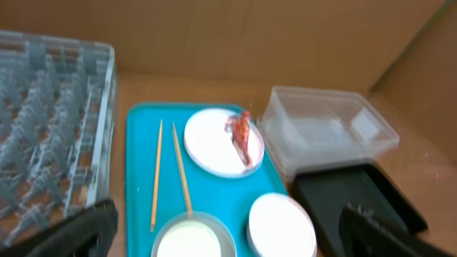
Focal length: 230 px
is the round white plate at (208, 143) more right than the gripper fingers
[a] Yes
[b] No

b

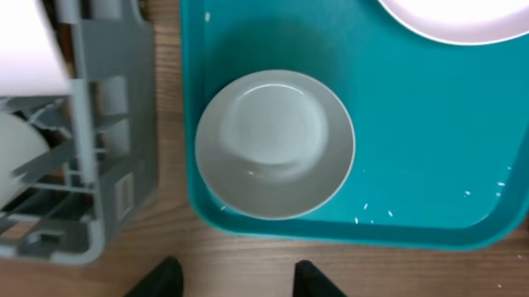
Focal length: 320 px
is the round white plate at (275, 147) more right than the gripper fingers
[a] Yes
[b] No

a

